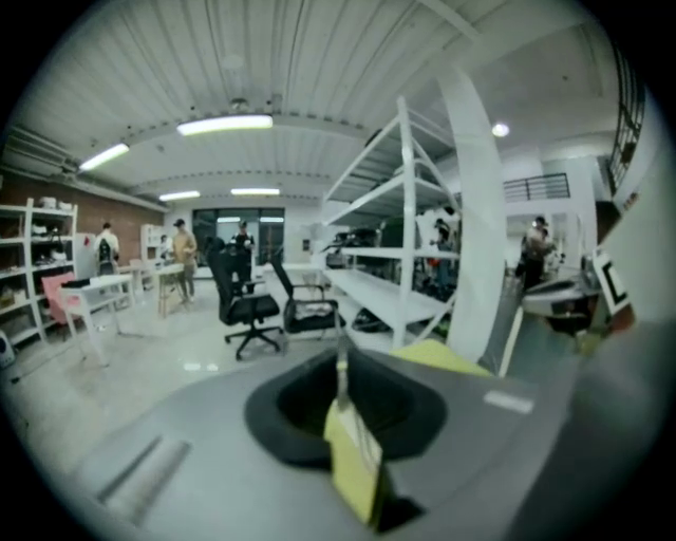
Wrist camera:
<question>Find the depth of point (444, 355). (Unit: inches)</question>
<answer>about 18.3 inches</answer>
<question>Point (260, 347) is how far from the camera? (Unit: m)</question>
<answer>about 1.480 metres</answer>
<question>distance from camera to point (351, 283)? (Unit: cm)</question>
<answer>about 183.8 centimetres</answer>
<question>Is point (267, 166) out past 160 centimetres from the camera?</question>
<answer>yes</answer>
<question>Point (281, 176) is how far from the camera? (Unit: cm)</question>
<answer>about 342.6 centimetres</answer>
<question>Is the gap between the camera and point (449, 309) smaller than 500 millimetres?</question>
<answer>no</answer>
